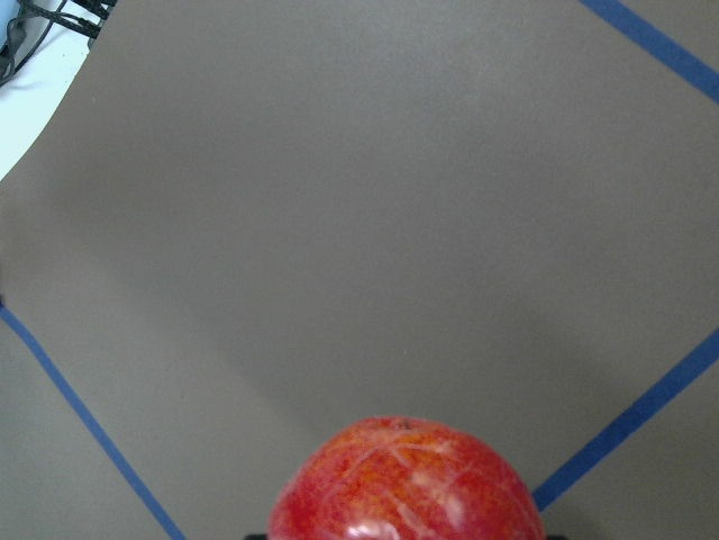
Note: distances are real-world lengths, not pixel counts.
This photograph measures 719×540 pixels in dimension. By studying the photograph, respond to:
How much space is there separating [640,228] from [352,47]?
182 millimetres

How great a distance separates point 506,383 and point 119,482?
0.280 m

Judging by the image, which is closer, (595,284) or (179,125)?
(595,284)

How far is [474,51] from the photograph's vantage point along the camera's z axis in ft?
0.892

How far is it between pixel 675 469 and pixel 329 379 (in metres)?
0.181

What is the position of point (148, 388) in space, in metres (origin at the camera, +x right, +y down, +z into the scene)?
(-0.144, 0.082, 0.355)

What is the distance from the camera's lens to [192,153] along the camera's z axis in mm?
337

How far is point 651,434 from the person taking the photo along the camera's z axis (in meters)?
0.248

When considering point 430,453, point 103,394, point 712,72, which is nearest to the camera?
point 430,453

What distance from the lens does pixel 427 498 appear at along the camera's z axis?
147 millimetres

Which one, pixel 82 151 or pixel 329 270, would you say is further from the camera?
pixel 82 151

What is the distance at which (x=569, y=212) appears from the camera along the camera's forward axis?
25.8 cm

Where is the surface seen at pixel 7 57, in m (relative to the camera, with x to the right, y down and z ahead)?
(-0.365, -0.218, 0.534)

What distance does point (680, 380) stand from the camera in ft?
0.796

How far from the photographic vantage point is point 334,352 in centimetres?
30.5

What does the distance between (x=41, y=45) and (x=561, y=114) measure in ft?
1.723

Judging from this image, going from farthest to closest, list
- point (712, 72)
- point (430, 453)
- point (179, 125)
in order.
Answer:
point (179, 125)
point (712, 72)
point (430, 453)

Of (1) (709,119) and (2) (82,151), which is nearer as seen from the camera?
(1) (709,119)

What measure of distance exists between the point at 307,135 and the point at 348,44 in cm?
5.6

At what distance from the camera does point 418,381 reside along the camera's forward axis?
0.288 meters

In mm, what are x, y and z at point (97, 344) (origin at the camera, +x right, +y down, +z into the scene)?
(-188, 55, 371)

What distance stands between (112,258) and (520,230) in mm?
274

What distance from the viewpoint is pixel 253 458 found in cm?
32.7
